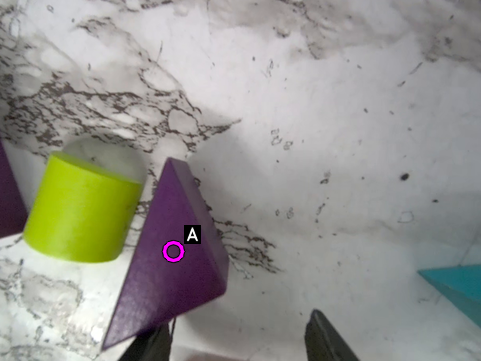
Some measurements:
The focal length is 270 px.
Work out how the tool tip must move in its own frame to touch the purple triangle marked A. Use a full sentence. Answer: In gripper coordinates, the offset from the fingertips to the purple triangle marked A is 2.1 cm to the left, 3.5 cm up and 0.1 cm back.
